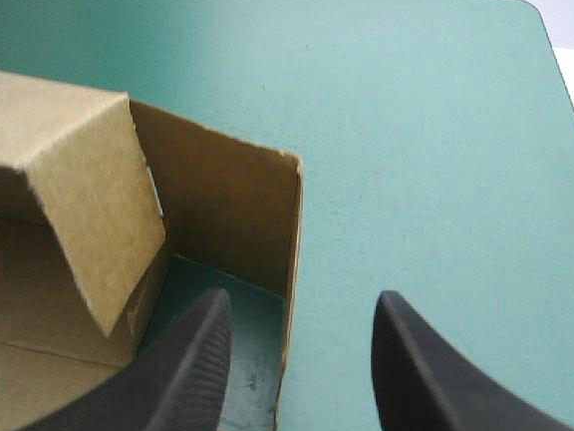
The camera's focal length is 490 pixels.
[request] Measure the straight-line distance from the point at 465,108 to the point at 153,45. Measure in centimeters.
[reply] 35.9cm
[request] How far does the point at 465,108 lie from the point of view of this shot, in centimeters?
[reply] 54.1cm
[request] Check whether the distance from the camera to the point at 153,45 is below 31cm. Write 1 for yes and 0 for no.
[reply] 0
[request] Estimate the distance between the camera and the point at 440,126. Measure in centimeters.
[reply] 52.5cm
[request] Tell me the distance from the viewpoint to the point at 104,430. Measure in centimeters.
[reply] 6.6cm
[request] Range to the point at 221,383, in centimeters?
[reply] 11.2cm
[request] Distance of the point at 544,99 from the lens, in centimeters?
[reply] 56.0cm
